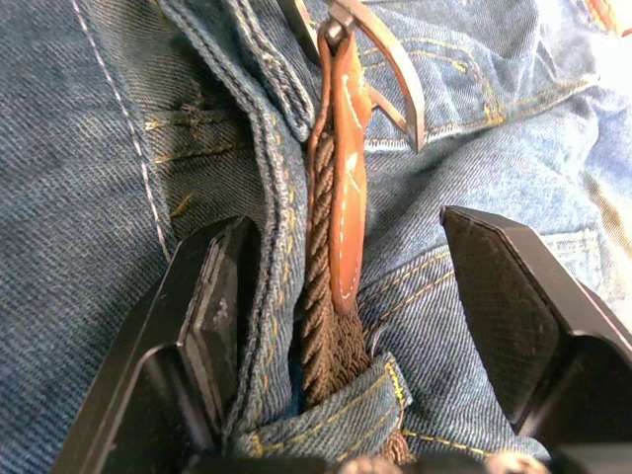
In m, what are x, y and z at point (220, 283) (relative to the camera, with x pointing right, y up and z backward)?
(-0.016, -0.010, -0.069)

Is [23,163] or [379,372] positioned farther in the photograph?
[379,372]

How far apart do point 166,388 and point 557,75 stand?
29.6cm

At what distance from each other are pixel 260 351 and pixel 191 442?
1.8 centimetres

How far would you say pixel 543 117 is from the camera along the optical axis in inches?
7.96

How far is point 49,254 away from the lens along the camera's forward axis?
0.075m

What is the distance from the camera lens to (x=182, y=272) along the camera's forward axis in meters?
0.071

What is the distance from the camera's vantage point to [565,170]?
0.208m

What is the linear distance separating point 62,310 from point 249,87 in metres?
0.061

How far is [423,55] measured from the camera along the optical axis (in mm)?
157

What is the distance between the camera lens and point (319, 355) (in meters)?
0.081

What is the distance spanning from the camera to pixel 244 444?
2.58 inches

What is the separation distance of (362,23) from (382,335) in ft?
0.253

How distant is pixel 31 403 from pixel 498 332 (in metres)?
0.085

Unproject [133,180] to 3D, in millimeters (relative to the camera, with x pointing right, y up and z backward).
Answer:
(-40, 11, -86)

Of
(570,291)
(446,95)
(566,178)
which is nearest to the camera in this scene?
(570,291)

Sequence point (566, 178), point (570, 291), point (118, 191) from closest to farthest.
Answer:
1. point (570, 291)
2. point (118, 191)
3. point (566, 178)

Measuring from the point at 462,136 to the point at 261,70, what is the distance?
10.4 centimetres

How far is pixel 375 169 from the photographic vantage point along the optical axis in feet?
0.431

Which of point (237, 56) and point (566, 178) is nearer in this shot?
point (237, 56)

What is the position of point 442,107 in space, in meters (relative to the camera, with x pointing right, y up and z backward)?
(0.051, 0.049, -0.156)

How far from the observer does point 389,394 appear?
9.5 cm

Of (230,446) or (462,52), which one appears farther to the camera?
(462,52)
